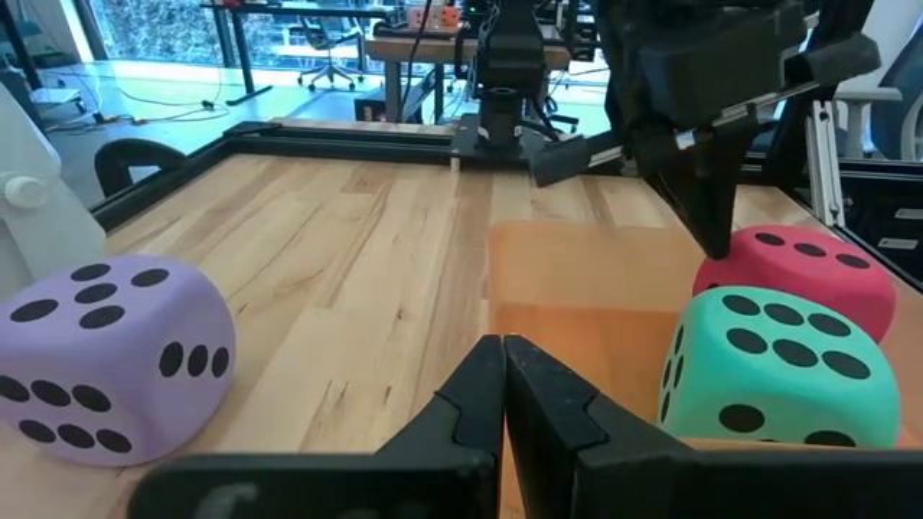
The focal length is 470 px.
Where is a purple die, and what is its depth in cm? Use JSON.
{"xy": [117, 330], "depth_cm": 20.3}
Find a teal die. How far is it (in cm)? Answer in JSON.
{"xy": [786, 384], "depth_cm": 15.4}
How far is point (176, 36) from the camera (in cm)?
431.7
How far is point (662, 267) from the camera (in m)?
0.341
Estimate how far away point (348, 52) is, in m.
4.237
